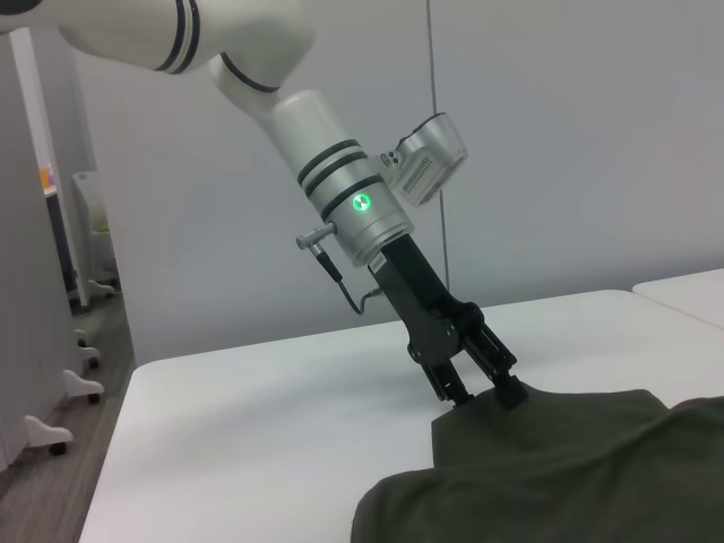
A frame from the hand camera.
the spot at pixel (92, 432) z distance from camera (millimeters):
2331
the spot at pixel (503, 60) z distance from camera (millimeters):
838
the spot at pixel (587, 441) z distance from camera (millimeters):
494
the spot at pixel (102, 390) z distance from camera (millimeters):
2572
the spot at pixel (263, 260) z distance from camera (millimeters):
830
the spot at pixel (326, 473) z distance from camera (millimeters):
502
